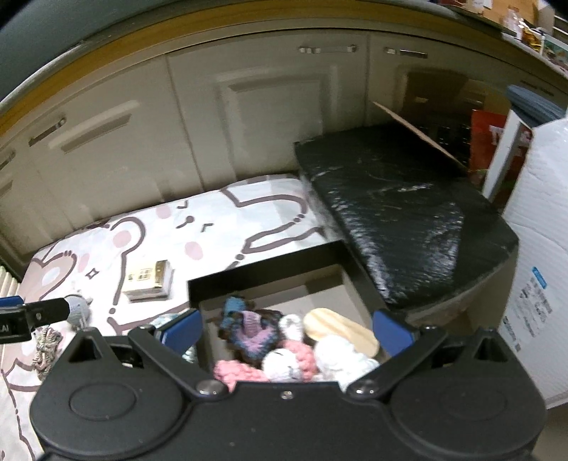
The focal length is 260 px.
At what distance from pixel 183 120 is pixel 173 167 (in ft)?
0.33

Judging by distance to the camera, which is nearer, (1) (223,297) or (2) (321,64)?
(1) (223,297)

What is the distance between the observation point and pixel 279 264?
325 mm

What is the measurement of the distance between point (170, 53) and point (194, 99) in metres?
0.10

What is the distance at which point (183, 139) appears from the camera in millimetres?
432

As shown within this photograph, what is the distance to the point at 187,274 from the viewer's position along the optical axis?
0.39 metres

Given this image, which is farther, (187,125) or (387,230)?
(187,125)

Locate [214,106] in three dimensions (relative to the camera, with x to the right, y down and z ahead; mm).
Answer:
(-131, -244, 405)

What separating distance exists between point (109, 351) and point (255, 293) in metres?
0.28

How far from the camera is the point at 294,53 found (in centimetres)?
36.1

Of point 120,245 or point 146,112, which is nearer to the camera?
point 146,112

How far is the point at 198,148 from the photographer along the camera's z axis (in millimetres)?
457

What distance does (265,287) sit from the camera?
0.34 m

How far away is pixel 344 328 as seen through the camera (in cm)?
28.8

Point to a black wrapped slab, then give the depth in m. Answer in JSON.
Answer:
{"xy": [408, 213], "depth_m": 0.326}

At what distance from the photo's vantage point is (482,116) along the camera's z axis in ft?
1.06

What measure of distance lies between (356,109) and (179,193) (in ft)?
1.33

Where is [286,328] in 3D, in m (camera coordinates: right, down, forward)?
(-0.003, 0.088, 0.272)
